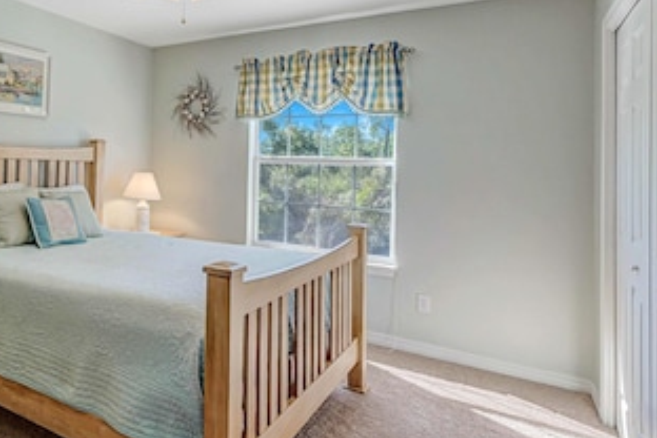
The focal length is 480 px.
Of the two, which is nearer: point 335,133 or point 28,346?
point 28,346

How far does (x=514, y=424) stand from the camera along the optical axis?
2854 millimetres

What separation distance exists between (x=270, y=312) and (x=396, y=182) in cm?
211

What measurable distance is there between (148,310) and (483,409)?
206cm

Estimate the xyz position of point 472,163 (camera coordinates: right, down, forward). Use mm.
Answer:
(880, -396, 3524)

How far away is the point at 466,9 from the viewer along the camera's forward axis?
3.44m

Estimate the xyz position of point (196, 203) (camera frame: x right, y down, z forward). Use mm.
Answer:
(-1233, -148, 4203)

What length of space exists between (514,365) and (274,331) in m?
2.20

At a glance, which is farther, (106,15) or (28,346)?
(106,15)

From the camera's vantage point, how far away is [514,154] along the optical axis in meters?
3.44

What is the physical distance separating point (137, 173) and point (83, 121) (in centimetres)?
72

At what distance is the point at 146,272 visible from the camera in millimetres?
2121

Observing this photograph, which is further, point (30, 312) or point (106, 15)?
point (106, 15)

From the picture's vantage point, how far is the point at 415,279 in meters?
3.71

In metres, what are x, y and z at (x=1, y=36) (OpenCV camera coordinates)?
(-2.23, -1.25, 2.72)

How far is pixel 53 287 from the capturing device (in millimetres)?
1804

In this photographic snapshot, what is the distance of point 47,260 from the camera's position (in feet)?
7.28

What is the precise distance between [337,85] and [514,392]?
2267 millimetres

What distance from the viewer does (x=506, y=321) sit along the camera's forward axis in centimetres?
354

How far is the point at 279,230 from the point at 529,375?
1.93 meters

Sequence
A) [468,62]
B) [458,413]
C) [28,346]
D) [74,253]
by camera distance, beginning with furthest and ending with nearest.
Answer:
[468,62], [458,413], [74,253], [28,346]

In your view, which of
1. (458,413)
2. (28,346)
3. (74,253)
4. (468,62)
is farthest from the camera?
(468,62)

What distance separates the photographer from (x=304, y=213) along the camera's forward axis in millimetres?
4029
